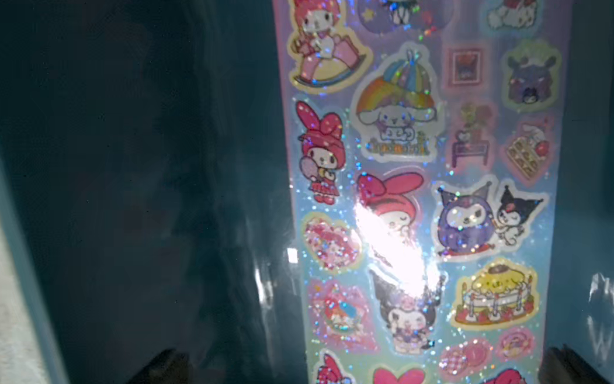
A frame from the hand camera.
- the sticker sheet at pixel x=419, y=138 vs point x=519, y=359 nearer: sticker sheet at pixel x=419, y=138
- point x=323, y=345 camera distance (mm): 151
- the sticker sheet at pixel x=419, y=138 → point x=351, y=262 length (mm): 45
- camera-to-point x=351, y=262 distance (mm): 133
